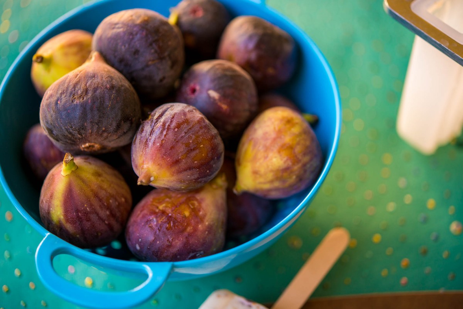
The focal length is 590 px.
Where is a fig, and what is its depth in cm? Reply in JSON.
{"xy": [90, 109], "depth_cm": 27.5}
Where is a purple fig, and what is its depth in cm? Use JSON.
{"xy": [179, 223], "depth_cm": 28.4}
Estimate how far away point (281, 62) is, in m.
0.34
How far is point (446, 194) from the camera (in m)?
0.38
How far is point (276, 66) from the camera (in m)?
0.34
